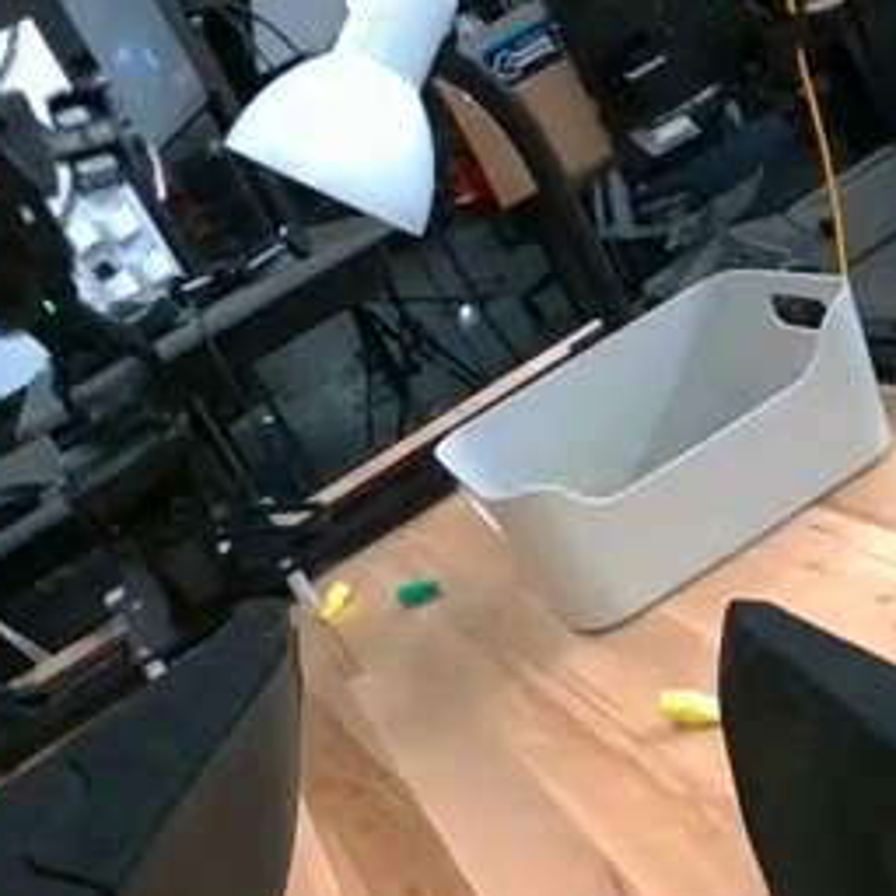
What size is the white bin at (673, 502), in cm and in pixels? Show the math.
Real size: about 18.1 cm
Edges: (511, 542), (858, 331)
Size in pixels = sqrt((858 - 511)^2 + (542 - 331)^2) = 406 px
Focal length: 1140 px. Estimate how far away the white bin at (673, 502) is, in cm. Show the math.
Depth = focal length * real size / size in pixels = 1140 * 18.1 / 406 = 50.8 cm
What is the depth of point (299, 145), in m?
0.634
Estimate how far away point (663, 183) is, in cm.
245.5
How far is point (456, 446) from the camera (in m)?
0.597
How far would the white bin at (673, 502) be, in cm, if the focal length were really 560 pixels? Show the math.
Depth = focal length * real size / size in pixels = 560 * 18.1 / 406 = 25.0 cm
